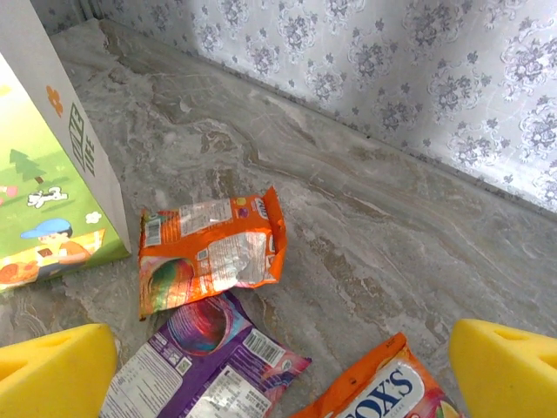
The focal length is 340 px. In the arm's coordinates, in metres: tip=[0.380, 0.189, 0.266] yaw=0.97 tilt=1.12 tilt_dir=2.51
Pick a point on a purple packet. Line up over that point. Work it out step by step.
Purple packet: pixel (199, 361)
Where the gripper would land: below the image
Error right in the image ≈ -0.056 m
Error up in the image ≈ 0.049 m
Image right, in the arm's axes = (cos(yaw), sin(yaw)) = (cos(0.97), sin(0.97)) = (0.565, 0.825)
Image up, in the arm's axes = (-sin(yaw), cos(yaw)) = (-0.825, 0.565)
Move = error right * image right + error up * image up = -0.056 * (0.565, 0.825) + 0.049 * (-0.825, 0.565) = (-0.072, -0.019) m
New position = tip + move = (0.380, 0.189) + (-0.072, -0.019) = (0.308, 0.170) m
Length of the move = sqrt((-0.072)^2 + (-0.019)^2) = 0.074 m
Lined up before moving (within 0.02 m)? 0.074 >= 0.02, so no
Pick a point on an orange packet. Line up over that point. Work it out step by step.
Orange packet: pixel (210, 252)
Where the gripper would land: below the image
Error right in the image ≈ -0.058 m
Error up in the image ≈ 0.146 m
Image right, in the arm's axes = (cos(yaw), sin(yaw)) = (cos(0.97), sin(0.97)) = (0.565, 0.825)
Image up, in the arm's axes = (-sin(yaw), cos(yaw)) = (-0.825, 0.565)
Move = error right * image right + error up * image up = -0.058 * (0.565, 0.825) + 0.146 * (-0.825, 0.565) = (-0.153, 0.035) m
New position = tip + move = (0.380, 0.189) + (-0.153, 0.035) = (0.227, 0.224) m
Length of the move = sqrt((-0.153)^2 + 0.035^2) = 0.157 m
Lined up before moving (within 0.02 m)? 0.157 >= 0.02, so no
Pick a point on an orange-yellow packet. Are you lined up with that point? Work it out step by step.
Orange-yellow packet: pixel (392, 388)
Where the gripper would land: below the image
Error right in the image ≈ 0.105 m
Error up in the image ≈ 0.029 m
Image right, in the arm's axes = (cos(yaw), sin(yaw)) = (cos(0.97), sin(0.97)) = (0.565, 0.825)
Image up, in the arm's axes = (-sin(yaw), cos(yaw)) = (-0.825, 0.565)
Move = error right * image right + error up * image up = 0.105 * (0.565, 0.825) + 0.029 * (-0.825, 0.565) = (0.035, 0.103) m
New position = tip + move = (0.380, 0.189) + (0.035, 0.103) = (0.415, 0.292) m
Length of the move = sqrt(0.035^2 + 0.103^2) = 0.109 m
Lined up (within 0.02 m)? 0.109 >= 0.02, so no
